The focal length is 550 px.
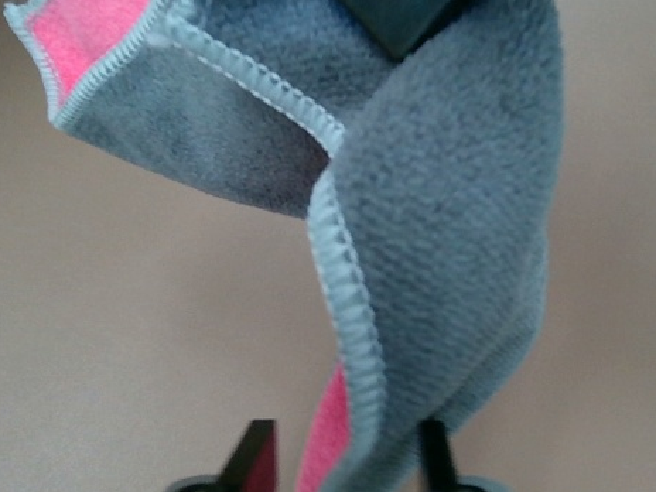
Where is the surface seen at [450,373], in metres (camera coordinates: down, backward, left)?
(0.027, -0.113, -0.026)

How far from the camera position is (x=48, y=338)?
37.6 centimetres

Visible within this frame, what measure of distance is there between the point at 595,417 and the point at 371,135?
1.422ft

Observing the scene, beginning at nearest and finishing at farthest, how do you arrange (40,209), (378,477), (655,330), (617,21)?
(378,477)
(40,209)
(655,330)
(617,21)

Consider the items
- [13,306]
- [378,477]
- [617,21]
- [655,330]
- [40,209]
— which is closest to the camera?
[378,477]

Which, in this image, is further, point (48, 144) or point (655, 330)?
point (655, 330)

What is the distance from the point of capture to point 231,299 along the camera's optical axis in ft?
1.359

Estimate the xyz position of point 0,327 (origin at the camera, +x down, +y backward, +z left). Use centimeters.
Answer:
(5.2, -37.3, 20.9)

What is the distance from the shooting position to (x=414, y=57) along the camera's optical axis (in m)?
0.101

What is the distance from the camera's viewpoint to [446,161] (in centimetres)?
9.8

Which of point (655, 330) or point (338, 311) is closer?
point (338, 311)

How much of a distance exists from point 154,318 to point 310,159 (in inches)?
10.90

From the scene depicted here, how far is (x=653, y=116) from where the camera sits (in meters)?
0.627

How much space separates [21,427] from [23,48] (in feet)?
0.982

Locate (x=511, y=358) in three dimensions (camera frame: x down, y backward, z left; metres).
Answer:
(0.031, -0.148, -0.051)

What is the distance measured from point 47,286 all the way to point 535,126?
0.373 m

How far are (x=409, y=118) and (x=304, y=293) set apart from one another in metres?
0.338

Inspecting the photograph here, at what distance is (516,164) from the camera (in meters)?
0.099

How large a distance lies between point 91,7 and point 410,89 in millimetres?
103

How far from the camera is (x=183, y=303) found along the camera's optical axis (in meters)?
0.405

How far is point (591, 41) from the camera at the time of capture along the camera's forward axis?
2.170 feet

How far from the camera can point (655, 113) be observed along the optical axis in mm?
631

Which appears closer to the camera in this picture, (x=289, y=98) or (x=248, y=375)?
(x=289, y=98)
